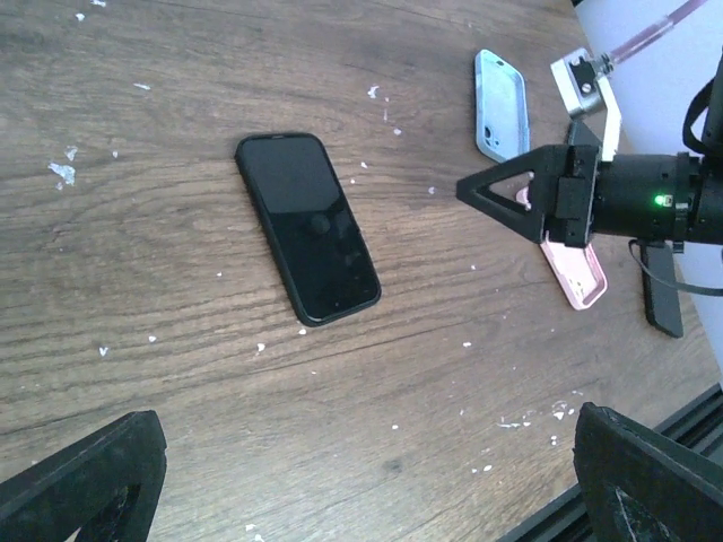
Would turning the camera left swing it away from or toward the pink case at 576,265? Away from
Swinging the camera to the right, is the pink case at 576,265 lost from view earlier or later than the middle of the current shot? Later
